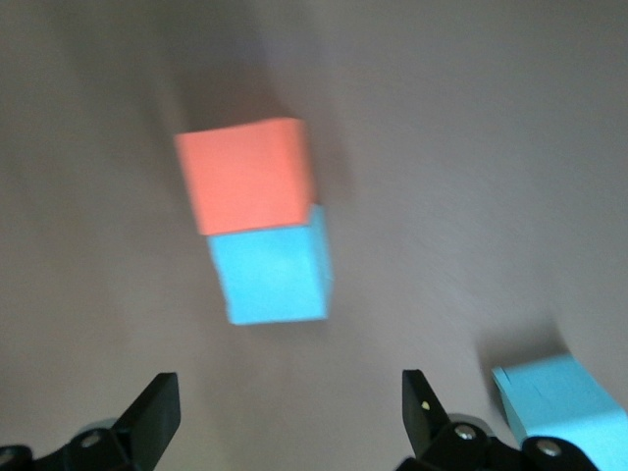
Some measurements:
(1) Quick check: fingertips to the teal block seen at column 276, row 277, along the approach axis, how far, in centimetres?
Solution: Close to 6.6 cm.
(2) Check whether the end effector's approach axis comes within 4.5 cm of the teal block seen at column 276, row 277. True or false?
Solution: True
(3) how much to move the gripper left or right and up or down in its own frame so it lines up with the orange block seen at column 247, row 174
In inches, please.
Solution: Move the gripper 1.1 in to the left and 3.5 in up.
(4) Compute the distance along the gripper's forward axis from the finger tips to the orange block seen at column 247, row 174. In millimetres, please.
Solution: 59 mm forward.
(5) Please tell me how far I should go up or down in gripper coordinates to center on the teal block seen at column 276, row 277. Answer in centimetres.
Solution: The up/down offset of the teal block seen at column 276, row 277 from the tool axis, in the gripper's own frame, is 2.9 cm up.
